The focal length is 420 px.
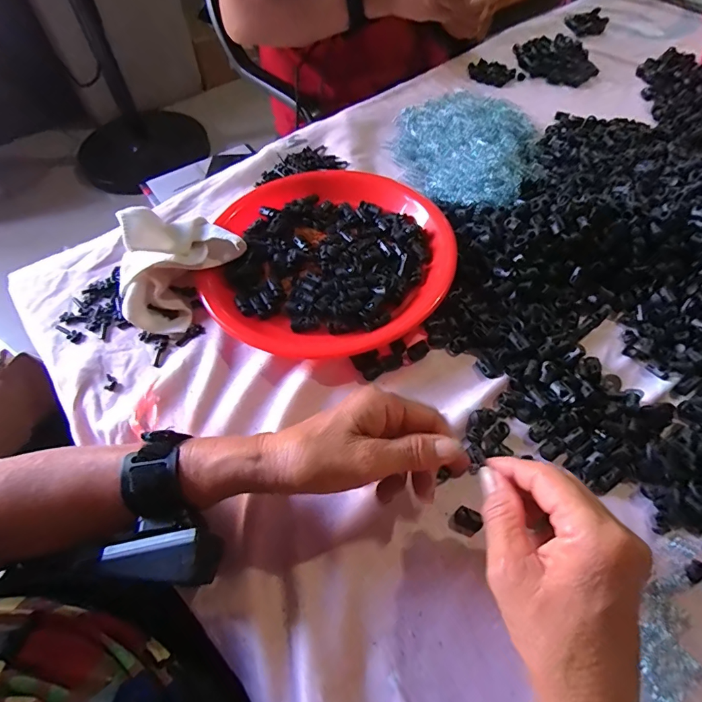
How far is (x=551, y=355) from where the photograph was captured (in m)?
0.38

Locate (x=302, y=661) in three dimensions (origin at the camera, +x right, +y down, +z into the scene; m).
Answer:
(-0.031, 0.197, 0.269)

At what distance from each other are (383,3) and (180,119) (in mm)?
925

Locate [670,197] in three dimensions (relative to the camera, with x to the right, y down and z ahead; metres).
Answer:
(0.329, -0.158, 0.435)

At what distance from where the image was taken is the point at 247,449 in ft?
0.87

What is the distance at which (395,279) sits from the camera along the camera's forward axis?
0.41 metres

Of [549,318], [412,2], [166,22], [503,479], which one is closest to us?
[503,479]

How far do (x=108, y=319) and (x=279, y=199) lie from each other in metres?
0.22

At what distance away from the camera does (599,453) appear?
0.34m

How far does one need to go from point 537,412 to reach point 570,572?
0.548 feet

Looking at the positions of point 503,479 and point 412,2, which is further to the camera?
point 412,2

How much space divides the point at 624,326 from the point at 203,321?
1.357 feet

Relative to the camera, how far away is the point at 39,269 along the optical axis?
0.45m

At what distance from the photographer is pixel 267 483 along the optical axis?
26.0cm

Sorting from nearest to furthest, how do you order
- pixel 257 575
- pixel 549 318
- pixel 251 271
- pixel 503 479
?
pixel 503 479 < pixel 257 575 < pixel 549 318 < pixel 251 271

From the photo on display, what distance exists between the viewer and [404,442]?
275 mm

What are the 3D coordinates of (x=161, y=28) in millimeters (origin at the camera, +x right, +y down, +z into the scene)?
(-597, -1017, 1332)

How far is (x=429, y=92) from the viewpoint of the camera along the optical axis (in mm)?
633

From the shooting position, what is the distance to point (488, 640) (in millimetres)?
282

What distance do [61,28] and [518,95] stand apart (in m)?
1.14

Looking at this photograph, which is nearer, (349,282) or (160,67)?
(349,282)

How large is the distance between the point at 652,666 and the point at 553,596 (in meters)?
0.14

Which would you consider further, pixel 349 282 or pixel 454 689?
pixel 349 282
